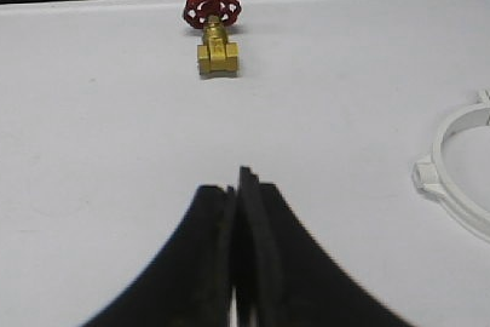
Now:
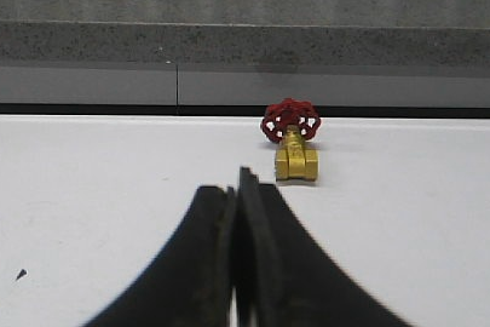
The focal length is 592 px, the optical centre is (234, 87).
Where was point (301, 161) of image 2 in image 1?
[222, 56]
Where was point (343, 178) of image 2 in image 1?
[262, 65]
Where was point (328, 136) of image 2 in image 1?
[247, 16]
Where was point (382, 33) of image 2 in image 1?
out of view
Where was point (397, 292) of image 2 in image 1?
[305, 184]
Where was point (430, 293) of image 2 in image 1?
[333, 183]
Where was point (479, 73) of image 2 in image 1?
out of view
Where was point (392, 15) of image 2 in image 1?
out of view
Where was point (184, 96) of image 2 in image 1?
out of view
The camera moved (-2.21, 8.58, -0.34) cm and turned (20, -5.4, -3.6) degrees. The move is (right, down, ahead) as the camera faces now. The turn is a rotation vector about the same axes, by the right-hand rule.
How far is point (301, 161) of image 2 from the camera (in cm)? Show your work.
Match in image 1: (222, 56)
Lens distortion: small
Without the rotation = (222, 56) rotated by (-20, 5.4, 3.6) degrees = (274, 269)
Parallax in y = 269 − 161 = 108 px
Pixels from centre = 269 − 87 = 182 px
Depth = (focal length × move down − pixels from centre × move ahead) ÷ parallax = (592 × 8.58 − 182 × (-0.34)) ÷ 108 = (5079.36 − (-61.88)) ÷ 108 = 5141.24 ÷ 108 = 47.6 cm
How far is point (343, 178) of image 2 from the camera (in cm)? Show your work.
Match in image 1: (262, 65)
Lens distortion: small
Without the rotation = (262, 65) rotated by (-20, 5.4, 3.6) degrees = (316, 283)
Parallax in y = 283 − 178 = 105 px
Pixels from centre = 283 − 87 = 196 px
Depth = (focal length × move down − pixels from centre × move ahead) ÷ parallax = (592 × 8.58 − 196 × (-0.34)) ÷ 105 = (5079.36 − (-66.64)) ÷ 105 = 5146 ÷ 105 = 49.0 cm
